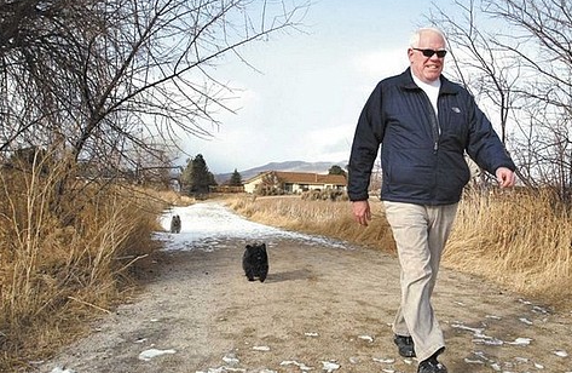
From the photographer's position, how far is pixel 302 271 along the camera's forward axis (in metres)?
6.85

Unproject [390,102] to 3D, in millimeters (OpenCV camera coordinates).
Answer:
(635, -512, 3359)

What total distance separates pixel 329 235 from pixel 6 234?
8.95 meters

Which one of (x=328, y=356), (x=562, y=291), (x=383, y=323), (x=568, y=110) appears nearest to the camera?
(x=328, y=356)

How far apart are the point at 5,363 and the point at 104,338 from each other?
0.72m

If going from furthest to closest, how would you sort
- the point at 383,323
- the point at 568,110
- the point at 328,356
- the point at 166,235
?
the point at 166,235, the point at 568,110, the point at 383,323, the point at 328,356

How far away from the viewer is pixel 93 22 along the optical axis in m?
5.75

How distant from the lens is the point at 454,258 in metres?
8.17

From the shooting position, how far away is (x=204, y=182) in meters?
50.4

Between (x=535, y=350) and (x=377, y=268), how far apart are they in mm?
3767

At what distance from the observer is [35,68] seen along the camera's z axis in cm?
589

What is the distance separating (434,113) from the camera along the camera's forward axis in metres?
3.26

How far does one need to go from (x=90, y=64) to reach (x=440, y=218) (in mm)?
4563

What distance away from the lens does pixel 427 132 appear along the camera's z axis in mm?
3225

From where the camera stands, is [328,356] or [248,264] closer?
[328,356]

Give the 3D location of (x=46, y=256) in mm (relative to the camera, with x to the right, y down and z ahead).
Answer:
(-2126, 618, 5142)

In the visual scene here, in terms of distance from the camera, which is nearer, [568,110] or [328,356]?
[328,356]

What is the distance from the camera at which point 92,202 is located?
21.3 ft

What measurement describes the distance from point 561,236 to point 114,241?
5.33 m

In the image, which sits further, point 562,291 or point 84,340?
point 562,291

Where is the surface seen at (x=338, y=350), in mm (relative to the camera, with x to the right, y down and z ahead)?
(345, 1076, 3675)

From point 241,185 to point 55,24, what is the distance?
65390 mm

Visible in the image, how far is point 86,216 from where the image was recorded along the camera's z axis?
6343mm
